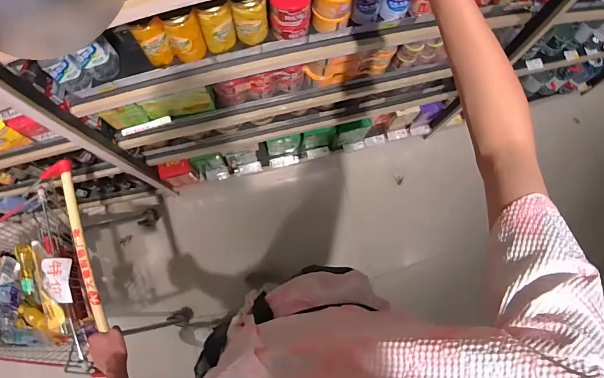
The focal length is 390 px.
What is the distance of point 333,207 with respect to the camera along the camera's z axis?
1.80 meters

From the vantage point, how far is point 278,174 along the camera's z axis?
1.75 metres

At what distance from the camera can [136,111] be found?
3.190ft

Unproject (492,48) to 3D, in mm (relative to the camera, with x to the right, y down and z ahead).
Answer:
(224, -148, 390)

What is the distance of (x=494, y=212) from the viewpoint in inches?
15.73

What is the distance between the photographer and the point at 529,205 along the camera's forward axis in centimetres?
33.2

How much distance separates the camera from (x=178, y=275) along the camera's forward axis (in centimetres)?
167.9

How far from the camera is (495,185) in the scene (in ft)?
1.31

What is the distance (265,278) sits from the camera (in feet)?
5.75

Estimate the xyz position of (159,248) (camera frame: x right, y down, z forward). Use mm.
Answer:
(-634, 281, 1685)

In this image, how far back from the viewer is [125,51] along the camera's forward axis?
80.3 centimetres
